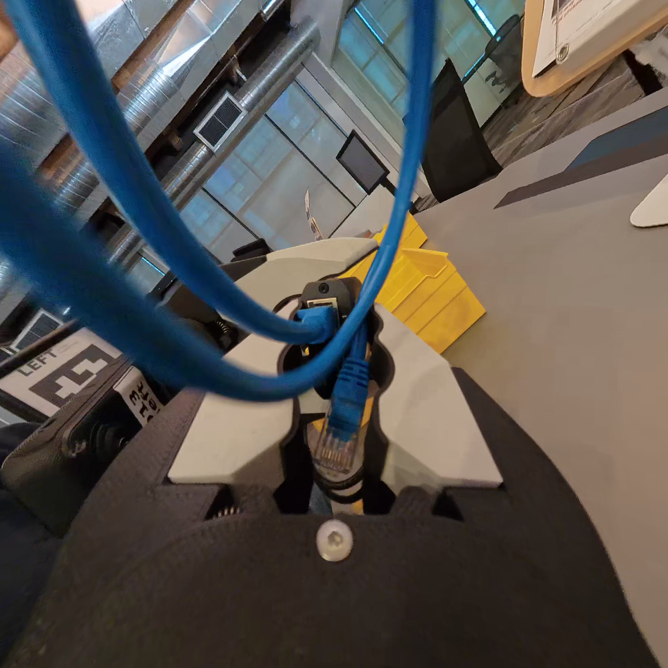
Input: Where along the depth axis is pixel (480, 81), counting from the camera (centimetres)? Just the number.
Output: 459.3
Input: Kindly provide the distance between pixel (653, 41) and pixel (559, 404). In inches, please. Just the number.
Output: 11.9
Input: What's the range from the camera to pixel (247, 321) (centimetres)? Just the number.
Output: 6.6
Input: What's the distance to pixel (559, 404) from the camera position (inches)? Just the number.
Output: 9.7
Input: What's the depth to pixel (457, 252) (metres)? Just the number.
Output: 0.632
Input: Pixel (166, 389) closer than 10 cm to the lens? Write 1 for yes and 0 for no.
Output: 0
